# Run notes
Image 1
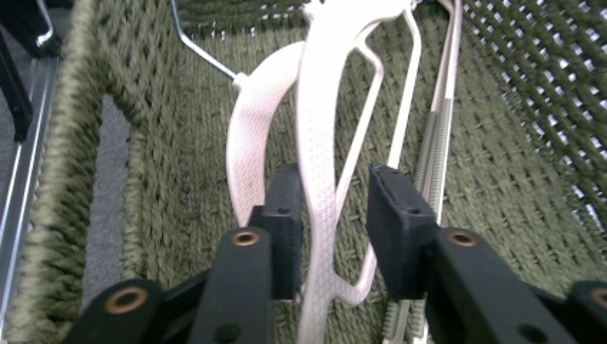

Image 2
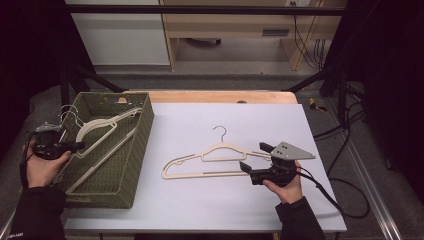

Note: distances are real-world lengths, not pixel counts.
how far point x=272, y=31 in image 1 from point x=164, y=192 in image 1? Approximately 17.6 cm.
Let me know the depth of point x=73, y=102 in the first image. Approximately 8.6 cm.
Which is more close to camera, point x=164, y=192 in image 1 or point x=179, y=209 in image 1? Point x=164, y=192 in image 1.
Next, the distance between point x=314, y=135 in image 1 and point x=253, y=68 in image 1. Approximately 18.5 cm.
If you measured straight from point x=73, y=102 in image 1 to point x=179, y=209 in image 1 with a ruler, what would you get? Approximately 10.8 cm.
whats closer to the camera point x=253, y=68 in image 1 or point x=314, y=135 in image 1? Point x=314, y=135 in image 1.
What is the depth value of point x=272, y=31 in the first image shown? Approximately 26.7 cm.
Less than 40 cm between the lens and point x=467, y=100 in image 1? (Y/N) Y.
